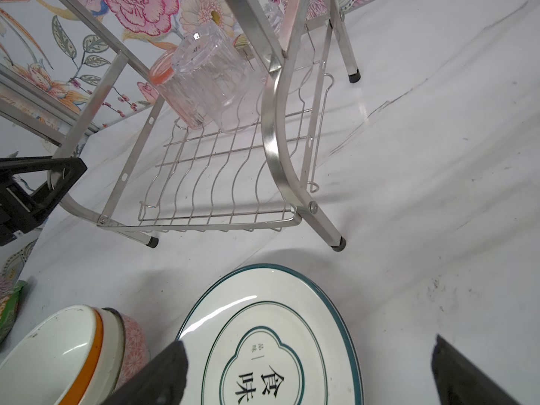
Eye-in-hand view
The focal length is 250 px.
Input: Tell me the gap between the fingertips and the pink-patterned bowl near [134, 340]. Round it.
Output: About 28 centimeters from the pink-patterned bowl near [134, 340].
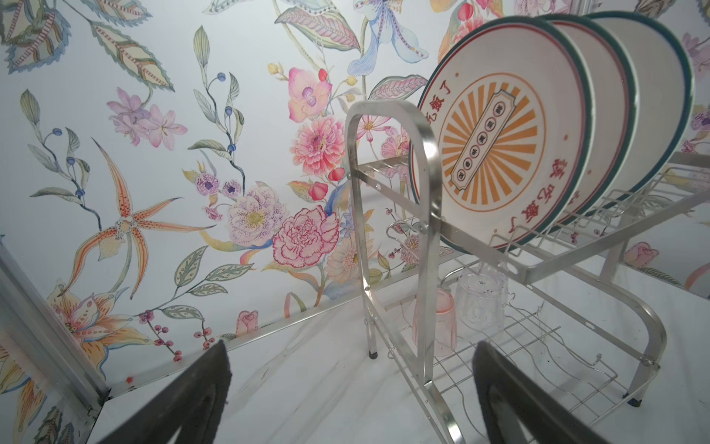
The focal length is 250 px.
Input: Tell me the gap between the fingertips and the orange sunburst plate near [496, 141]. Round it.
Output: About 23 centimeters from the orange sunburst plate near [496, 141].
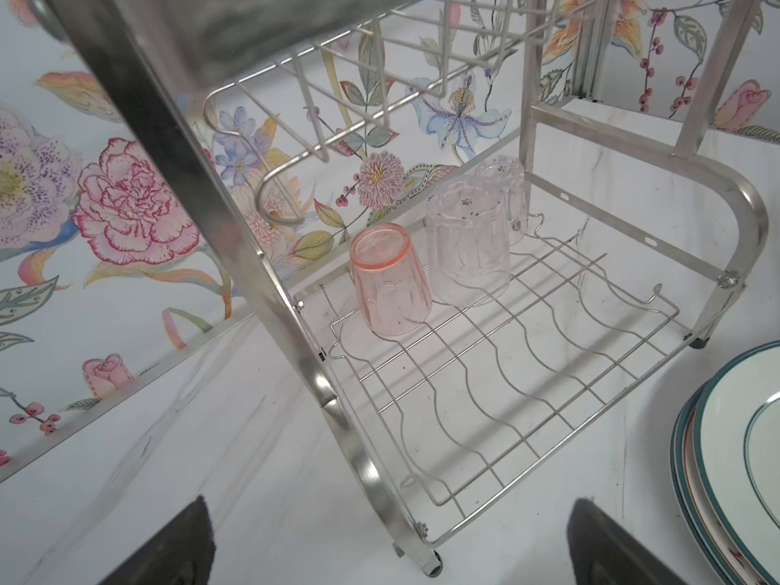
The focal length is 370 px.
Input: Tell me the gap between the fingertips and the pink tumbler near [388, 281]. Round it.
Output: About 23 centimeters from the pink tumbler near [388, 281].
